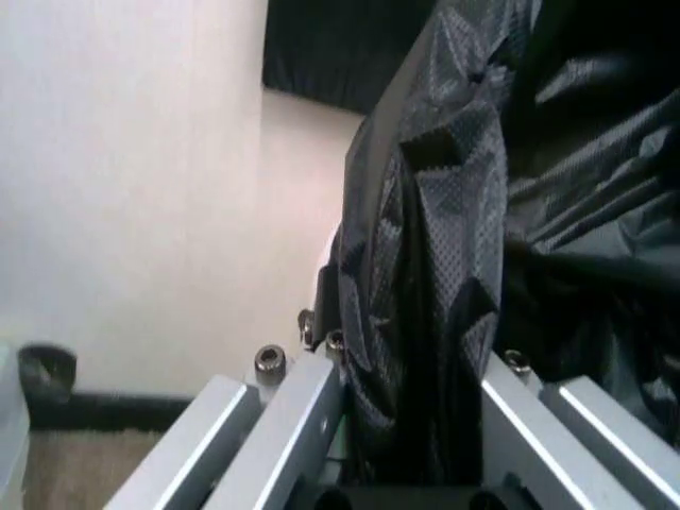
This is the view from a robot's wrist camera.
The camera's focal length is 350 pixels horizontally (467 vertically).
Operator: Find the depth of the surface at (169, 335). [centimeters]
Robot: Approx. 46.2 centimeters.
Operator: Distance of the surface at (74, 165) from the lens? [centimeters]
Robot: Approx. 36.4 centimeters.
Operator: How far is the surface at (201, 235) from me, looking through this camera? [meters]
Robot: Approx. 0.416 meters.
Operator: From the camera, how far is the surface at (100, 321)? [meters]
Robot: Approx. 0.438 meters.
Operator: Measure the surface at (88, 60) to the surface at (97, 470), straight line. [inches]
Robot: Approx. 15.1 inches.
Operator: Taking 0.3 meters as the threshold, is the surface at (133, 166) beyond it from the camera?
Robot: Yes.
